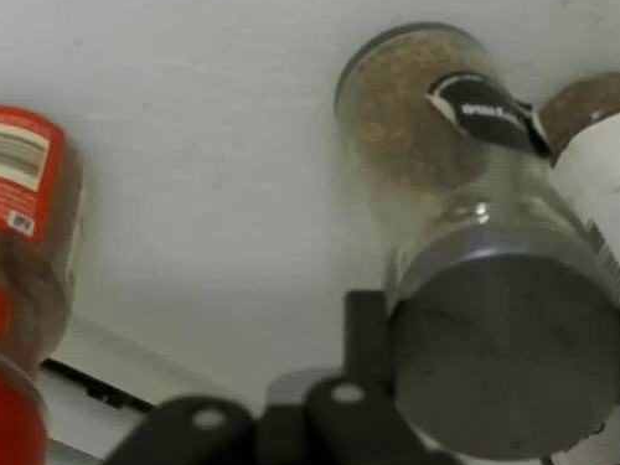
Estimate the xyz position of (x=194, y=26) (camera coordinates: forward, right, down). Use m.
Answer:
(0.224, -0.028, -0.050)

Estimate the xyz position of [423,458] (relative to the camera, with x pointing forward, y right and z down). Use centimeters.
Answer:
(10.2, 1.3, 2.6)

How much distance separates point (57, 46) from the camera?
0.735 feet

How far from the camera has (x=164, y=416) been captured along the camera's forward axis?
0.118 metres

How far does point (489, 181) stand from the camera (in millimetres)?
170

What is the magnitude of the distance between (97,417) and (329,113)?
5.64 inches

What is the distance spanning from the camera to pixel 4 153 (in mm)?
212

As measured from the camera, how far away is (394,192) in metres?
0.183

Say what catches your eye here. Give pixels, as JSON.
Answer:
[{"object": "clear bottle", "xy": [413, 133]}]

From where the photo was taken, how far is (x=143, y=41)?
0.225m

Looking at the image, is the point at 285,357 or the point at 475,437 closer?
the point at 475,437

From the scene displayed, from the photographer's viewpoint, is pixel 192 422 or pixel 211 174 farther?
pixel 211 174

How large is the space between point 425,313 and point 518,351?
18mm

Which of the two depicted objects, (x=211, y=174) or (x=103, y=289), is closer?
(x=211, y=174)

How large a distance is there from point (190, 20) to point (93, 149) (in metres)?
0.045

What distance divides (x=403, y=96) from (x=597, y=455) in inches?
4.54

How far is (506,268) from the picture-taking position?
0.501ft

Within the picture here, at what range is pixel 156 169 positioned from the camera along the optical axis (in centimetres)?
24.8
